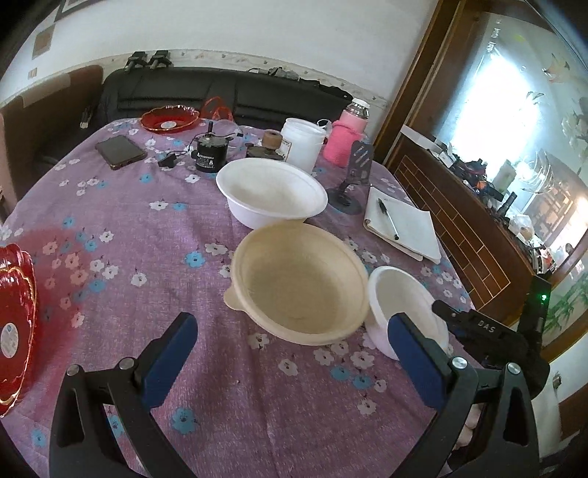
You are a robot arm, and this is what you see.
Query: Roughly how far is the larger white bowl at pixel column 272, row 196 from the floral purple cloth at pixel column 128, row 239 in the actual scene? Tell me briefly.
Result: Roughly 21.9 cm.
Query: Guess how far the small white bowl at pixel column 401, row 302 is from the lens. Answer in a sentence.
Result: The depth is 26.8 cm.
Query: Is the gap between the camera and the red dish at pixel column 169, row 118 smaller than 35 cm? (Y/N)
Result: N.
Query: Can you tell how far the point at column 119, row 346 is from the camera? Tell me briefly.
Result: Close to 14.8 cm.
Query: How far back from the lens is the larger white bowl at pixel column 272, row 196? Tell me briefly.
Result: Close to 34.3 cm.
